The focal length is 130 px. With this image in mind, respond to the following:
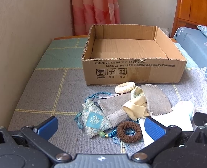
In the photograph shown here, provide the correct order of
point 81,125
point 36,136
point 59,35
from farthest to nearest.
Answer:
point 59,35
point 81,125
point 36,136

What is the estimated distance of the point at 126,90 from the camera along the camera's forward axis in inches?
11.18

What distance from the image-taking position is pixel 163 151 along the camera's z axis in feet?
0.197

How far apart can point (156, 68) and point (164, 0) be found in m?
1.196

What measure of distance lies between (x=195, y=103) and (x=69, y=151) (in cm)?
31.1

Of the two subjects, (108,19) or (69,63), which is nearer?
(69,63)

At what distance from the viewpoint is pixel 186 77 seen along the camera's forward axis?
1.119ft

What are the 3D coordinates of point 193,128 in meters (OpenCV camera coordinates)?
(0.198, 0.095, 0.228)

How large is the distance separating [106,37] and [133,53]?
0.145 m

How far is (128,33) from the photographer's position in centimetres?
47.4

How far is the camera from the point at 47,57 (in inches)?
16.99

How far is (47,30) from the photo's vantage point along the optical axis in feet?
1.597

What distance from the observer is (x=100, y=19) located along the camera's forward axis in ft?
2.768

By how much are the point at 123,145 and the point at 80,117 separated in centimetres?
10.3

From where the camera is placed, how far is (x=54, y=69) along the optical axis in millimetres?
383

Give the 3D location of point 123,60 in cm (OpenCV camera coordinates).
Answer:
(4.2, -4.9, 27.4)

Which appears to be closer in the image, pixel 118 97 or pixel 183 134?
pixel 183 134
